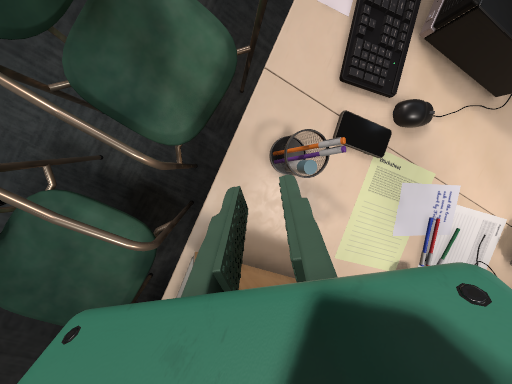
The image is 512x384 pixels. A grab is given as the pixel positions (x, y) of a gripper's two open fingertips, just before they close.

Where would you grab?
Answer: [[301, 128], [303, 179]]

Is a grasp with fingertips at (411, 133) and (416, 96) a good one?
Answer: Yes

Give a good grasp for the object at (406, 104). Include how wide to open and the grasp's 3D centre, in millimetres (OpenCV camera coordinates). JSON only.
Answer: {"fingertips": [[409, 131], [414, 96]], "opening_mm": 80, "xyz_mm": [379, -188, 444]}

